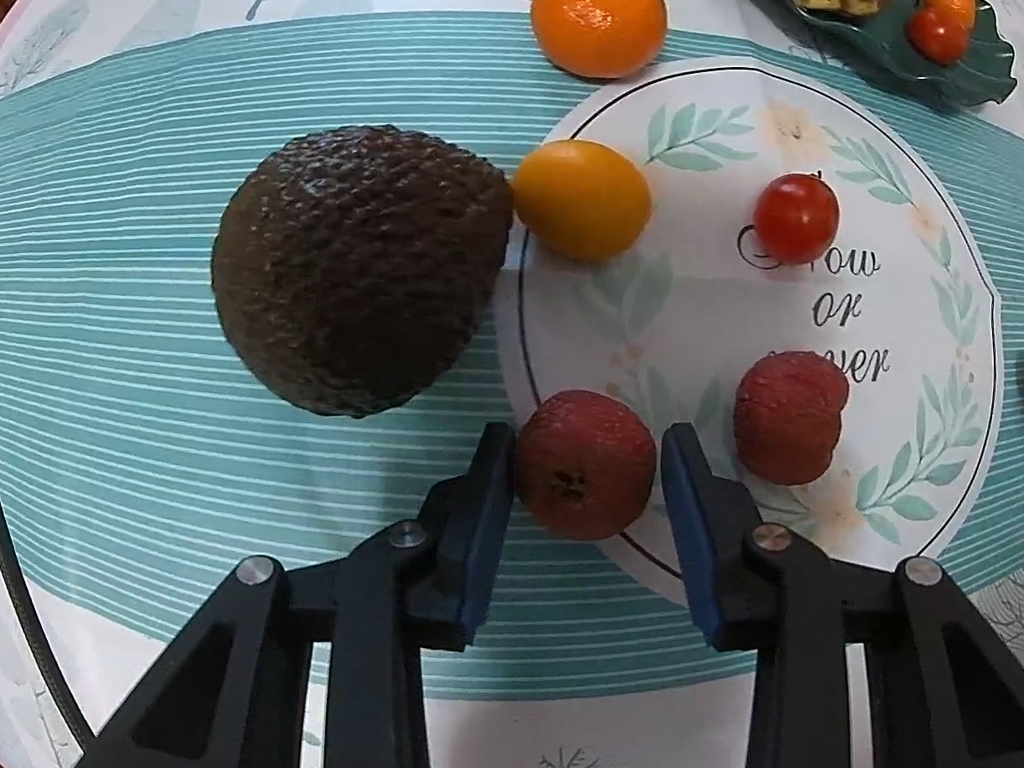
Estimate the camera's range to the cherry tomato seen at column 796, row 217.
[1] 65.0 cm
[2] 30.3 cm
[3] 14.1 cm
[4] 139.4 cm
[3]
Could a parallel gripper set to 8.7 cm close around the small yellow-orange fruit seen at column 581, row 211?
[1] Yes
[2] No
[1]
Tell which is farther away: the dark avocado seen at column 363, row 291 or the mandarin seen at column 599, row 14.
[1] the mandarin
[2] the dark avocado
[1]
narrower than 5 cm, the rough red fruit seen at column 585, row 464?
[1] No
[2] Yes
[2]
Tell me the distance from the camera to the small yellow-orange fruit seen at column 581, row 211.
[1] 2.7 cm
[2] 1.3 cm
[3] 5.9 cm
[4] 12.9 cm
[4]
